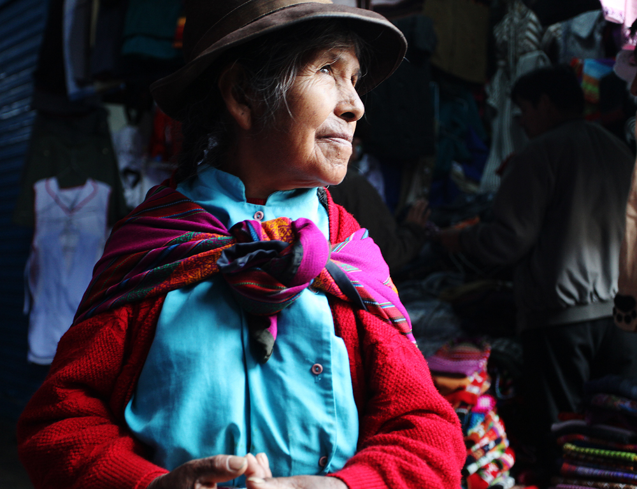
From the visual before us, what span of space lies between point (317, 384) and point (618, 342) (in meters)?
2.55

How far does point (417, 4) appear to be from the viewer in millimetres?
3832

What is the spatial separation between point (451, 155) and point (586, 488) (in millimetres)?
2746

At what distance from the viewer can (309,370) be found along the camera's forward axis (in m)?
1.11

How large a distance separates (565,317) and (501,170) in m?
1.17

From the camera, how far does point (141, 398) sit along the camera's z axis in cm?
112

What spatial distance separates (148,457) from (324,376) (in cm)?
41

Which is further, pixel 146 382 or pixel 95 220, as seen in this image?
pixel 95 220

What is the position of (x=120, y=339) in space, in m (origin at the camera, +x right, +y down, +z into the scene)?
(-0.42, 0.20, 1.12)

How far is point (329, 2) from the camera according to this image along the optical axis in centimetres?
116

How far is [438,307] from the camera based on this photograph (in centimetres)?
374

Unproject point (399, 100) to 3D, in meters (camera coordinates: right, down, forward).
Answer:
(0.64, -1.14, 4.24)

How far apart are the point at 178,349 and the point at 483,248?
101 inches

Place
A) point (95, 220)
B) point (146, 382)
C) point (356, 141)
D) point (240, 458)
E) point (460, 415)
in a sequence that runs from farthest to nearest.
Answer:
point (95, 220)
point (356, 141)
point (460, 415)
point (146, 382)
point (240, 458)

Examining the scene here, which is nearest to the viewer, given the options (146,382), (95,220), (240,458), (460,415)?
(240,458)

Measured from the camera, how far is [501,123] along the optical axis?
437 cm

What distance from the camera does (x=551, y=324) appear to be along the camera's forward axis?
3.04 meters

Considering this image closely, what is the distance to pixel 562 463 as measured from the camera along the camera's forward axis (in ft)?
8.79

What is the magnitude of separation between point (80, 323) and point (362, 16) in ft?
2.93

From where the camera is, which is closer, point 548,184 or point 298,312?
point 298,312

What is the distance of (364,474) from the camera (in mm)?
985

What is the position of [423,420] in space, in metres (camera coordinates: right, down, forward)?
(0.21, 0.35, 1.07)

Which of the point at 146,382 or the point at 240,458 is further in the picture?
the point at 146,382
